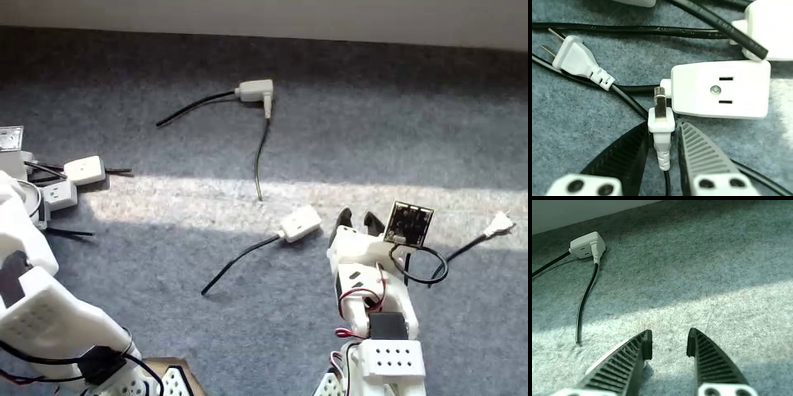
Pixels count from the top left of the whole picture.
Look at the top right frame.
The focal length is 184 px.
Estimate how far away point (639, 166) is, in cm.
10.0
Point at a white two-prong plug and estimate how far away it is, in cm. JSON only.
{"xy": [661, 121], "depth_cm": 10.9}
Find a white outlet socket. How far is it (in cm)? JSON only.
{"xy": [719, 87], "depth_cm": 9.8}
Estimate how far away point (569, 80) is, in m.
0.14
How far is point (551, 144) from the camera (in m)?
0.15
